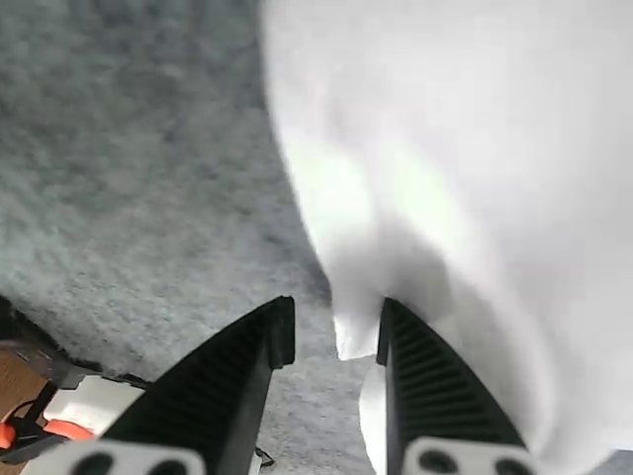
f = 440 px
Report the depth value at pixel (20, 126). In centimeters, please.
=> about 10.6 centimeters
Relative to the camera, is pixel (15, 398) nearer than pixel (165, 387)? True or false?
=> false
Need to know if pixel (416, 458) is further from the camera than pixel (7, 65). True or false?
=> false
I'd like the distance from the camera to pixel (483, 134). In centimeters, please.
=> about 8.2 centimeters
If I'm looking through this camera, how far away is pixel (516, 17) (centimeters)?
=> about 6.7 centimeters
